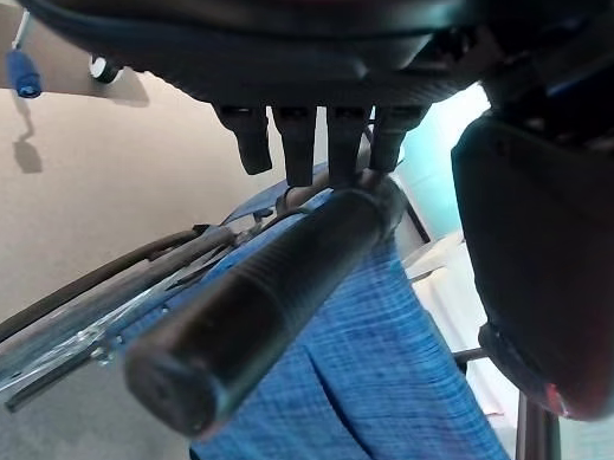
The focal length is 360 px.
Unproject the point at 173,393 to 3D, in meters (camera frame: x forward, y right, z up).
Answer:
(0.072, -0.026, -0.032)

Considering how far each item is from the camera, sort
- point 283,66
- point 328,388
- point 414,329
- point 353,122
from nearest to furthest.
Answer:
point 283,66, point 353,122, point 414,329, point 328,388

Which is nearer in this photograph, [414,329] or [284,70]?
[284,70]

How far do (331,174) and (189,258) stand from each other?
296mm

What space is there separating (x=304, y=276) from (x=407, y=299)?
4.93 inches

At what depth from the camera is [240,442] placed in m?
0.36

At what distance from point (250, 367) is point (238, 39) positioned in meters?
0.06

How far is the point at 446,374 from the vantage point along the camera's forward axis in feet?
0.67

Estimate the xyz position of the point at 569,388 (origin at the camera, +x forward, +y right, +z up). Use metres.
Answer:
(0.064, 0.049, -0.030)

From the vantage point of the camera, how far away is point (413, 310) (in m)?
0.20

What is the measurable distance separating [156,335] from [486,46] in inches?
3.08

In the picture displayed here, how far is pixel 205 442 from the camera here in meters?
0.41

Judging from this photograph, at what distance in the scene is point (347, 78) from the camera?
6.4 cm

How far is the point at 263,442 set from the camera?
33.7 cm

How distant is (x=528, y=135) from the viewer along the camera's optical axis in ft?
0.16

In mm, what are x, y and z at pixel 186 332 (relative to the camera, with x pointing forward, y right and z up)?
(73, -24, -21)

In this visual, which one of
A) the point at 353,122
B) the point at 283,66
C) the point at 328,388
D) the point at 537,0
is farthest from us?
the point at 328,388

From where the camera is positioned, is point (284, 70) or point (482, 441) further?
point (482, 441)

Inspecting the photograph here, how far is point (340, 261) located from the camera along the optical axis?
109mm

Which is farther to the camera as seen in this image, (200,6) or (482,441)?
(482,441)

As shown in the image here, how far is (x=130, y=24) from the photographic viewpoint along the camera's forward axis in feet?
0.17

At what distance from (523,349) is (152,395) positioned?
7.6cm

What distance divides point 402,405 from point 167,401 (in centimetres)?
19.6
